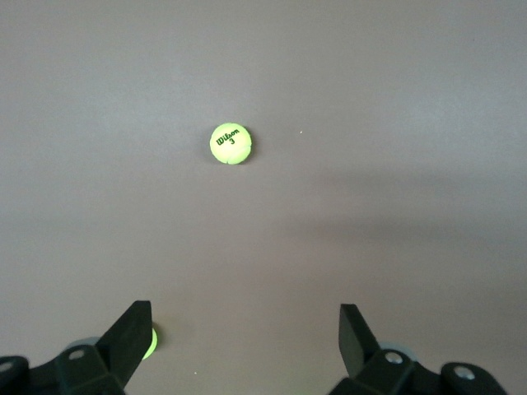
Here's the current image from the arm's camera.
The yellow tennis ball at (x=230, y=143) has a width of 0.067 metres.
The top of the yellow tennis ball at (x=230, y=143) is 0.063 metres above the table.
